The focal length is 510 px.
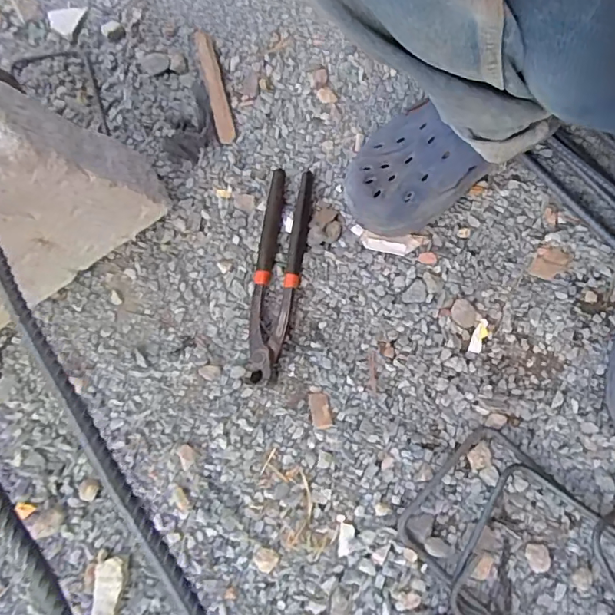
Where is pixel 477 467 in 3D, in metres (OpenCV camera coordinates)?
(0.157, 0.146, 0.454)

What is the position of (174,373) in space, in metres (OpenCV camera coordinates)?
(-0.123, 0.063, 0.532)

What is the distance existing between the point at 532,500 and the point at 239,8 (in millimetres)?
634

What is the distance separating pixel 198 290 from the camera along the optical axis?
1.791 feet

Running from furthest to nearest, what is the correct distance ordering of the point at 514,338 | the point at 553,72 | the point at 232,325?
the point at 232,325 > the point at 514,338 > the point at 553,72

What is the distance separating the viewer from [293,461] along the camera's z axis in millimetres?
491

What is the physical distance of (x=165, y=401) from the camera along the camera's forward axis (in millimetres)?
526

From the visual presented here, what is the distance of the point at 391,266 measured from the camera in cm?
51.8

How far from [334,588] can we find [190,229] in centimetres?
36.8

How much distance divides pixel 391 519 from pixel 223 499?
0.15m

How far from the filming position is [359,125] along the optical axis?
56.7cm

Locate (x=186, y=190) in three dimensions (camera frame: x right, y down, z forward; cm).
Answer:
(-12.3, -12.5, 57.4)

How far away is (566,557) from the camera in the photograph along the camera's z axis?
0.43m

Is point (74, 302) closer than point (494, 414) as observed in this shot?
No

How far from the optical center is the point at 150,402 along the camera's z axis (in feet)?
1.73

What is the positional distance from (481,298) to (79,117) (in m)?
0.48

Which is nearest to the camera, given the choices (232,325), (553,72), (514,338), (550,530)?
(553,72)

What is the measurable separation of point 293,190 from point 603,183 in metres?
0.33

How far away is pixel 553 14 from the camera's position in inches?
9.44

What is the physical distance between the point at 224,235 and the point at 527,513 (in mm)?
399

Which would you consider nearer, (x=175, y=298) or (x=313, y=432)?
(x=313, y=432)

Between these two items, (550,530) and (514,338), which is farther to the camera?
(514,338)

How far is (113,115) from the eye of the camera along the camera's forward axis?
60.5 cm
